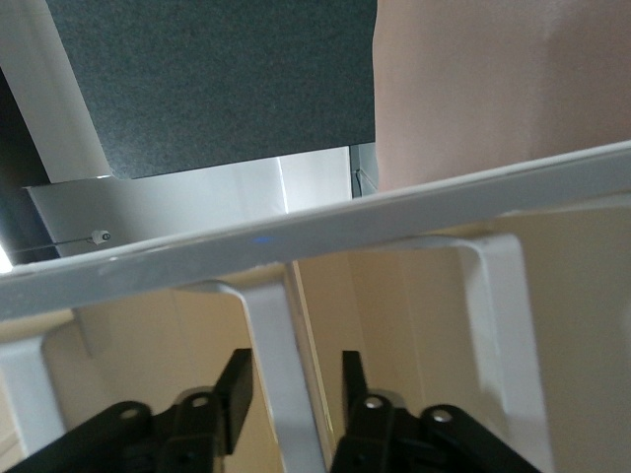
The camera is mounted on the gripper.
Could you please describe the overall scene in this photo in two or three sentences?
Two black gripper fingers with visible screws reach in from the bottom edge, in front of pale tan surfaces and curved whitish handle-like bars. A long light grey or white edge runs across the middle of the view. Above it are a dark grey textured panel, a pinkish-beige surface and some white surfaces.

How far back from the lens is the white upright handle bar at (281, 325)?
Close to 10.4 centimetres.

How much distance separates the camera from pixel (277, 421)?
Maybe 10.7 centimetres.

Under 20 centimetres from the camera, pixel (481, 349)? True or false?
true

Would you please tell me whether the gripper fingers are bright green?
No, they are black.

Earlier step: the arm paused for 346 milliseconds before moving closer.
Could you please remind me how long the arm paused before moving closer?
346 milliseconds

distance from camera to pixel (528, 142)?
Approximately 22.9 centimetres.

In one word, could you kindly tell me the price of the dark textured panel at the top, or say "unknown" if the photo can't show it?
Unknown

